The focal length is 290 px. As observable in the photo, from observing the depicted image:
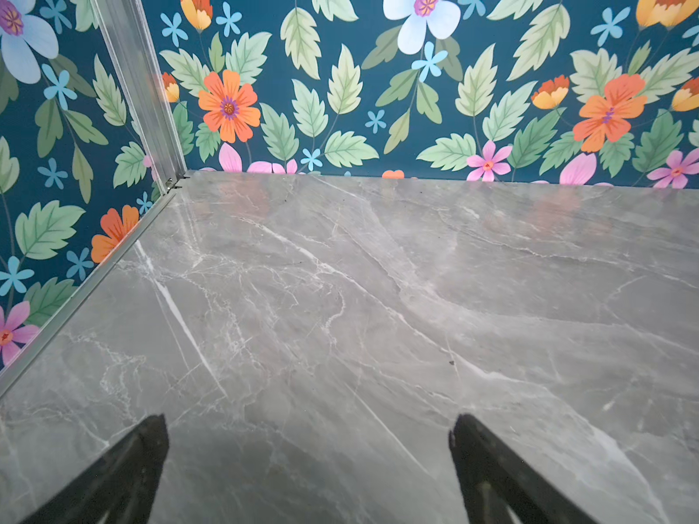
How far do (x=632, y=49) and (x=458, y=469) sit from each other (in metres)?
0.496

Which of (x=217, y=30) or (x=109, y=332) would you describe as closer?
(x=109, y=332)

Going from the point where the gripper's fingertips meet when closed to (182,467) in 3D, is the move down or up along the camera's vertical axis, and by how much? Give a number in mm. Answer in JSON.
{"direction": "down", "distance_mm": 56}

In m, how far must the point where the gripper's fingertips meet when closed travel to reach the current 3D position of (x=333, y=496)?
0.088

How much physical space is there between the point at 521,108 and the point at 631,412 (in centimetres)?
34.9

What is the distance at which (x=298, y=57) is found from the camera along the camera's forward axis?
0.371m

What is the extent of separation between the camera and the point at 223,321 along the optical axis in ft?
0.743

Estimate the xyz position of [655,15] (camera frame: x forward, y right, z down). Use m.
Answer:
(0.367, 0.326, -0.249)

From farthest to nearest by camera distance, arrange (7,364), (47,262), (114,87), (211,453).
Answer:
(114,87)
(47,262)
(7,364)
(211,453)

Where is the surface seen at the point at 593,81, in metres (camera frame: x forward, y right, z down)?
(0.401, 0.293, -0.205)

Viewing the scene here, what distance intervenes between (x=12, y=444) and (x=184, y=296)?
13.1cm

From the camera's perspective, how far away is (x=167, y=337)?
210 millimetres

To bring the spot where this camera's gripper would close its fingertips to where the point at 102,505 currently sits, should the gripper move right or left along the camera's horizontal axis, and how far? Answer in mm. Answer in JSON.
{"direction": "left", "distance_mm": 43}

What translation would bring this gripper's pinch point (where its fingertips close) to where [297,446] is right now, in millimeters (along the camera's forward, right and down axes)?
(75, -18, 49)

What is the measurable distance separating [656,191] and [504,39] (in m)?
0.270

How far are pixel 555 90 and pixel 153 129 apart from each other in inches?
21.31

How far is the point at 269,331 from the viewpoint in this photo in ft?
0.733

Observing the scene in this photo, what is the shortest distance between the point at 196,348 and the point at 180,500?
9.0 centimetres

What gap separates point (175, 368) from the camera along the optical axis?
0.634 ft

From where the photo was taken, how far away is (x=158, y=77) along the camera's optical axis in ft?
1.225

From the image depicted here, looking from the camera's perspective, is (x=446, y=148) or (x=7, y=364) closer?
(x=7, y=364)

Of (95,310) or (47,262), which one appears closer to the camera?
(95,310)

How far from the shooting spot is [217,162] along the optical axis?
17.61 inches

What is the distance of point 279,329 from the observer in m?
0.225

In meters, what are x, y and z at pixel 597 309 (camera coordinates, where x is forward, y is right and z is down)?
(0.269, 0.200, 0.037)

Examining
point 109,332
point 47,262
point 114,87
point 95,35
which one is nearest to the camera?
point 109,332

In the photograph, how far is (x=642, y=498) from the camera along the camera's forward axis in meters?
0.172
